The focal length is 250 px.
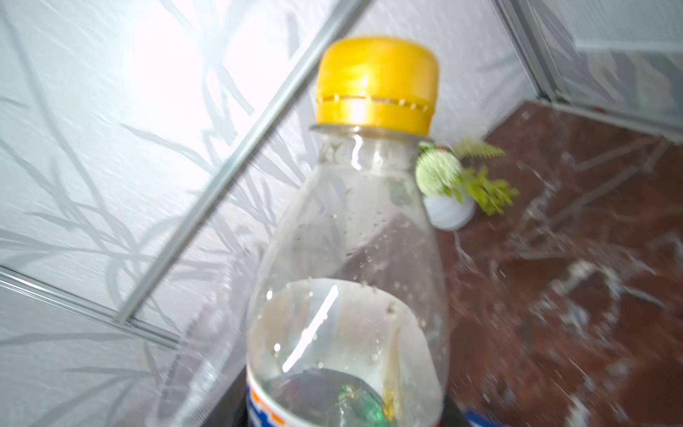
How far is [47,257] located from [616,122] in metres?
1.230

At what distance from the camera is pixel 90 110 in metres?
0.488

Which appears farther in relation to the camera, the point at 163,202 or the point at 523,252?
the point at 163,202

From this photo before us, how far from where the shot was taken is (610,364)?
0.876 feet

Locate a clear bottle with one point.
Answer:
(351, 244)

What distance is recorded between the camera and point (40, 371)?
59.6 cm

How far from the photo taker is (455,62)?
520 mm

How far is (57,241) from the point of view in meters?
0.620

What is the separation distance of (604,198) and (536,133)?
0.177m

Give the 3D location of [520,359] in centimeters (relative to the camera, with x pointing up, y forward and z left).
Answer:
(-17.0, 32.0, -22.1)

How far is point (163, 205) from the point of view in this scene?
60.6cm

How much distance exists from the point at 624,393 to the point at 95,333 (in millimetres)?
1111

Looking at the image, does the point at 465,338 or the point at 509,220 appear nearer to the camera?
the point at 465,338

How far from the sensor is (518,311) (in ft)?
1.145

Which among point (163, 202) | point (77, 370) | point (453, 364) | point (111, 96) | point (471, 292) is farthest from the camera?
point (77, 370)

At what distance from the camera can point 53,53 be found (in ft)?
1.434

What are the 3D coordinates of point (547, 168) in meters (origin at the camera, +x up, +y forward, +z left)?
(0.068, 0.429, -0.336)

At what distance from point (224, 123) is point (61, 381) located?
0.748m
